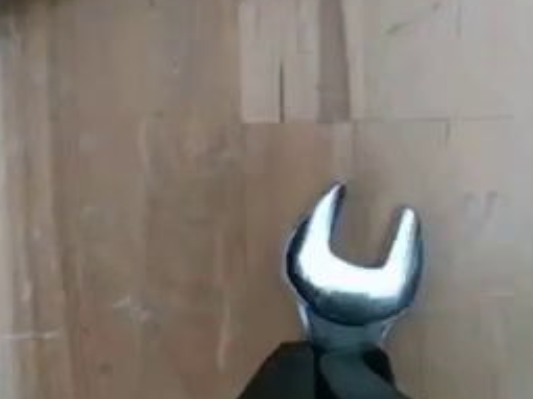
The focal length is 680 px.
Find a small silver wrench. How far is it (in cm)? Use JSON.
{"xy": [352, 270], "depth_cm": 11.0}
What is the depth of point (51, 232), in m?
0.113
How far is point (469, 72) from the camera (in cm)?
10.9
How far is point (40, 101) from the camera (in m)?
0.112
